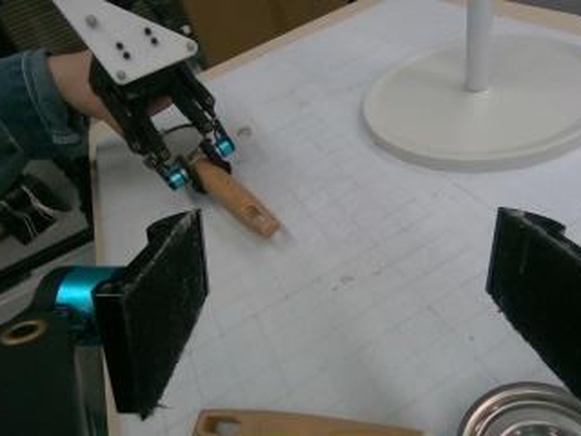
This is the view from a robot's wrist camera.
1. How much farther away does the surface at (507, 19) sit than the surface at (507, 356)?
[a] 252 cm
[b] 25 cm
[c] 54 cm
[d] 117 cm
b
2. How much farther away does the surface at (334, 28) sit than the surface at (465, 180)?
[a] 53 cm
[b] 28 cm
b
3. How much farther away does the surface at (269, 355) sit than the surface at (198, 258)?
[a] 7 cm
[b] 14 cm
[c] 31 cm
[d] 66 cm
b
